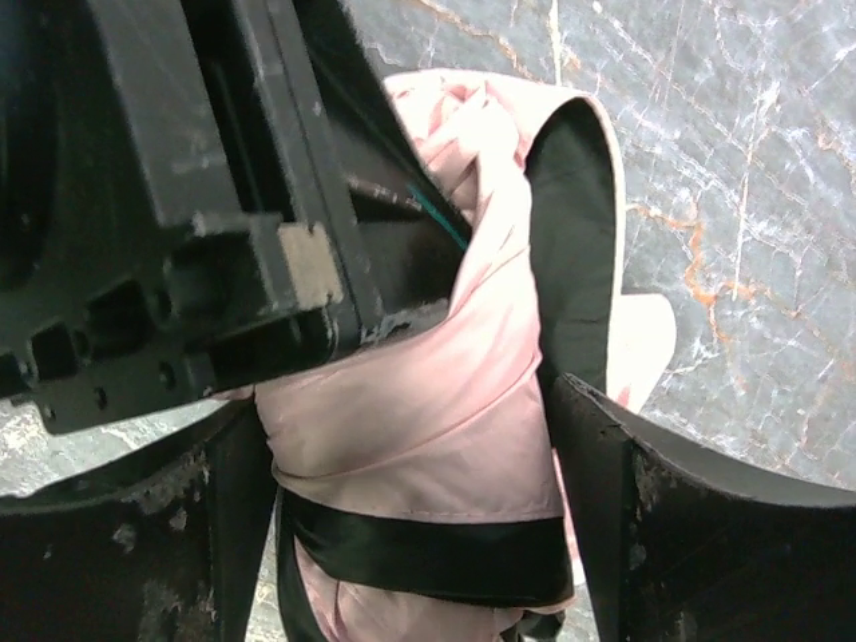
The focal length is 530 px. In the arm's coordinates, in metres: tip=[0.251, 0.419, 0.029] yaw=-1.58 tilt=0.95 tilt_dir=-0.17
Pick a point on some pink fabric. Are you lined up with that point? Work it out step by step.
Pink fabric: pixel (423, 428)
Going straight down, the gripper lands at: (418, 384)
Gap right in the picture ~ -0.009 m
Gap up in the picture ~ -0.006 m
Picture right, in the arm's axes = (cos(yaw), sin(yaw)) = (cos(-1.58), sin(-1.58)) = (-0.009, -1.000)
Picture up, in the arm's axes = (-sin(yaw), cos(yaw)) = (1.000, -0.009)
Move = gap right * picture right + gap up * picture up = -0.009 * (-0.009, -1.000) + (-0.006) * (1.000, -0.009) = (-0.006, 0.009) m
New position = tip + move = (0.251, 0.419) + (-0.006, 0.009) = (0.245, 0.428) m
Length of the move = sqrt((-0.006)**2 + 0.009**2) = 0.011 m
Lined up (within 0.02 m)? 0.011 < 0.02, so yes
